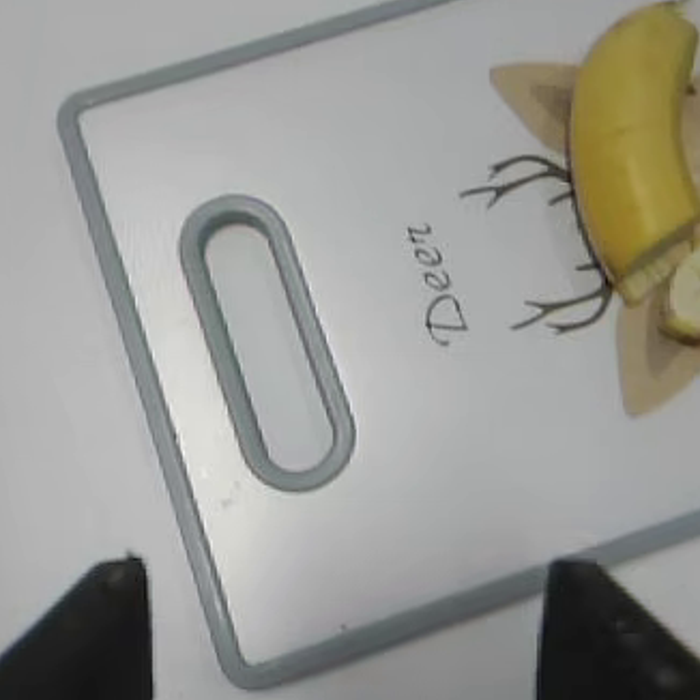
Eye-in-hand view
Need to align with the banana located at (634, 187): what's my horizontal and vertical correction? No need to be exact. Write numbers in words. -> Right by ten centimetres and up by one centimetre
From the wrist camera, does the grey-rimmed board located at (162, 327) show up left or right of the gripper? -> Left
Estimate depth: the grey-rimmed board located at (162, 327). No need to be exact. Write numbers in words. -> Thirty-six centimetres
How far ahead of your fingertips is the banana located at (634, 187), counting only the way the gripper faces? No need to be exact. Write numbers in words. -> Twenty-four centimetres
